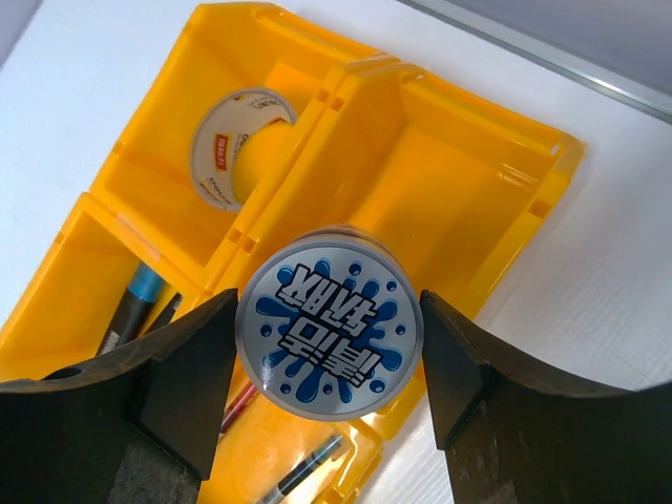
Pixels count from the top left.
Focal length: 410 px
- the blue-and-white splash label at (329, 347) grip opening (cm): 6.1
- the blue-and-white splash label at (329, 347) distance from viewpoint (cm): 13.4
